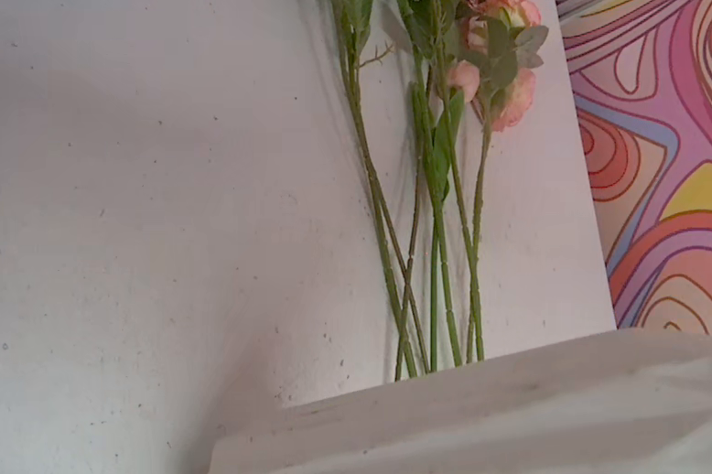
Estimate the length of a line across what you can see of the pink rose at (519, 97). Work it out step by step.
Real size ≈ 6.0 cm
Edge pixels: (502, 130), (533, 71)
Size in pixels = √((533 - 502)² + (130 - 71)²) = 67 px
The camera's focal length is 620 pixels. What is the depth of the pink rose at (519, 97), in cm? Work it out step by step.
Distance from the camera = focal length × real size / size in pixels = 620 × 6.0 / 67 = 55.5 cm
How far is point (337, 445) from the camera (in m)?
0.233
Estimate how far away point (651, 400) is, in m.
0.184
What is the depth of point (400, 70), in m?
0.524
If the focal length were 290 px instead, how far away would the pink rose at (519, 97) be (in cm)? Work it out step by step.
Distance from the camera = focal length × real size / size in pixels = 290 × 6.0 / 67 = 26.0 cm
